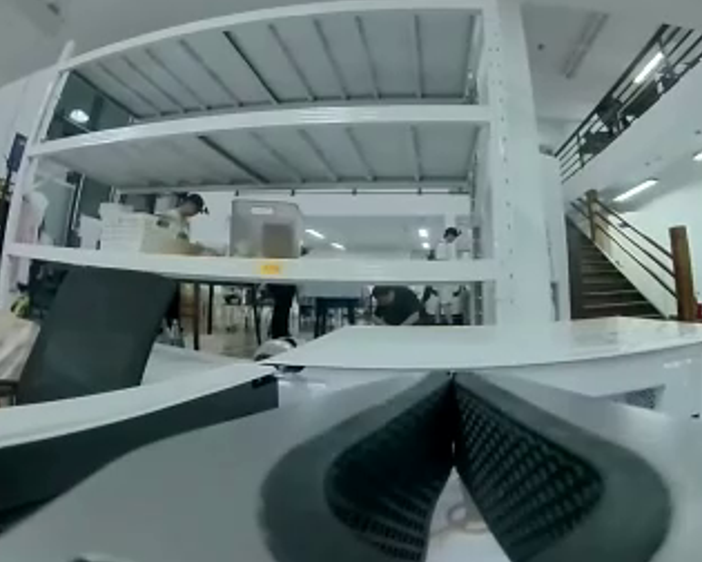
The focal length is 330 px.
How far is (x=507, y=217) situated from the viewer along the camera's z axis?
726 millimetres

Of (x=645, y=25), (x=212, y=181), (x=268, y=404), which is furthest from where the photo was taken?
(x=645, y=25)

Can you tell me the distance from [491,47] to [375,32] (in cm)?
45.0

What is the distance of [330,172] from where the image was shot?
1.335 m

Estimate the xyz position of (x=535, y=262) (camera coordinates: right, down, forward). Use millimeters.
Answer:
(661, -50, 1094)

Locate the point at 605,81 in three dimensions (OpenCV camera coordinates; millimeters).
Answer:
(3581, -2841, 3353)

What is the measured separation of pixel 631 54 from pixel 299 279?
195.36 inches

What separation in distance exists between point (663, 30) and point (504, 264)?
4.430 m

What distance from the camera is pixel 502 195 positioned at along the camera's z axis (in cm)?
72.7

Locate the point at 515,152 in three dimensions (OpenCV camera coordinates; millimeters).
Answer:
(627, -491, 1125)

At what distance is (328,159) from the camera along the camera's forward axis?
120.1 centimetres

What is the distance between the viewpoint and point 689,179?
296.4 centimetres

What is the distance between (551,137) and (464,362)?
6551 mm

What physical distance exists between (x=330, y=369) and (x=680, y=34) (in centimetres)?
473.5

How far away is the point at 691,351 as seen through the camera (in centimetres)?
17.9

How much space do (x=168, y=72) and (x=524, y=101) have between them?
61.82 inches

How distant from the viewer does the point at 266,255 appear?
1215mm

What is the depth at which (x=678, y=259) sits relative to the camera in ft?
8.069

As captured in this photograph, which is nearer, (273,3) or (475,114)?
(475,114)

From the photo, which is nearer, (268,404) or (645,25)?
(268,404)

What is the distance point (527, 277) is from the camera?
3.608 feet

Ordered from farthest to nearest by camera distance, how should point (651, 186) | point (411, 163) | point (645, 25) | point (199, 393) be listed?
point (651, 186) > point (645, 25) > point (411, 163) > point (199, 393)

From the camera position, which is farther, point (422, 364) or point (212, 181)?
point (212, 181)
